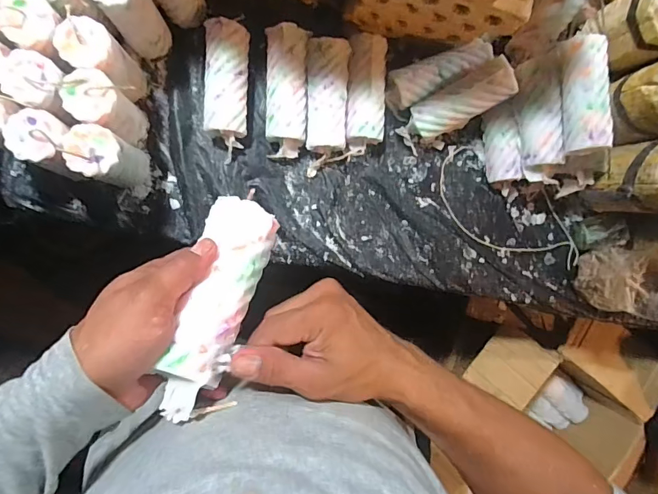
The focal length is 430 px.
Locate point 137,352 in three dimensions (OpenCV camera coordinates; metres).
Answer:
(-0.115, 0.064, 0.271)

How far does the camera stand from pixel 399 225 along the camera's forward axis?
2.031 feet

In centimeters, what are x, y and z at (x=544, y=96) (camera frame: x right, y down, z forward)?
(27.2, -19.0, 53.1)

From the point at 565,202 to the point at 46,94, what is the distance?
2.235 feet

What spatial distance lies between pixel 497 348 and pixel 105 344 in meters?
0.73

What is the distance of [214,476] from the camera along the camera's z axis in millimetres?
250

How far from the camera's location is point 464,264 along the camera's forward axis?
628 mm

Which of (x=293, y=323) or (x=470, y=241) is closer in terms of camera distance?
(x=293, y=323)

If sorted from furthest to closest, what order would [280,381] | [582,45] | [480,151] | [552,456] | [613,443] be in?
[613,443] > [480,151] > [582,45] > [552,456] > [280,381]

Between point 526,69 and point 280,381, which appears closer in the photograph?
point 280,381

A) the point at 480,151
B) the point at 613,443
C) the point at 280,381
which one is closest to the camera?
the point at 280,381

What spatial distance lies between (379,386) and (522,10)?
16.29 inches

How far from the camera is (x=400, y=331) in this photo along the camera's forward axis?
3.193 feet

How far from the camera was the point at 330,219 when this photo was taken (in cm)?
59.8

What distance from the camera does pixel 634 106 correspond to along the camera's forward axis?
0.52 m

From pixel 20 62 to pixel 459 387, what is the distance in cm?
51.1

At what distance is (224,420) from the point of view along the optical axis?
0.29m

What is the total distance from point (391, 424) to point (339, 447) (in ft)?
0.22

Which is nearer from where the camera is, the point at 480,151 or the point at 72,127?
the point at 72,127

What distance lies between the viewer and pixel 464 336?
1.05 m

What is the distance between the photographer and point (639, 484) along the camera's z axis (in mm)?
1145

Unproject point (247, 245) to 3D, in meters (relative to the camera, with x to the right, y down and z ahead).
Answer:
(-0.061, -0.001, 0.334)

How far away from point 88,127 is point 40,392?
0.29 meters
